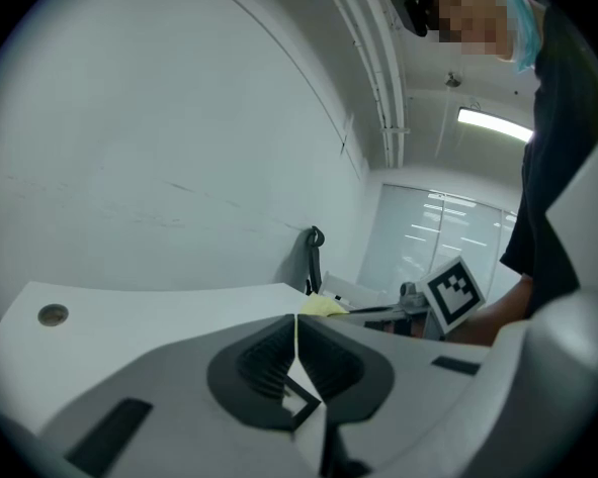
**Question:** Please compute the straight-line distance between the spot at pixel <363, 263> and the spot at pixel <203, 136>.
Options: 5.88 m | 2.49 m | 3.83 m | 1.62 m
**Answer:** 2.49 m

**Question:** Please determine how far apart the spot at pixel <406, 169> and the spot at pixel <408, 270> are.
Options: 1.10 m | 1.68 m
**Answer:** 1.68 m

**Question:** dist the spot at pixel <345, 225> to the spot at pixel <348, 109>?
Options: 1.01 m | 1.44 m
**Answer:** 1.44 m

